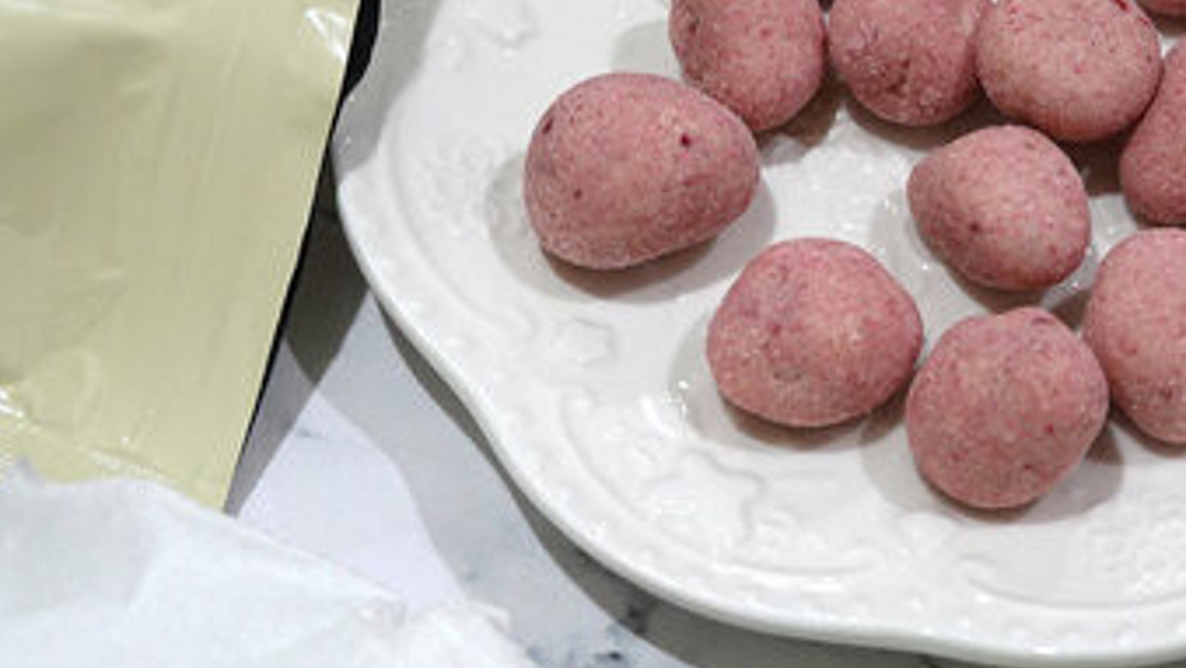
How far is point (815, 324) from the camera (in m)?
0.42
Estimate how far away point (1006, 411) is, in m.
0.42
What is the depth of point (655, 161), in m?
0.43
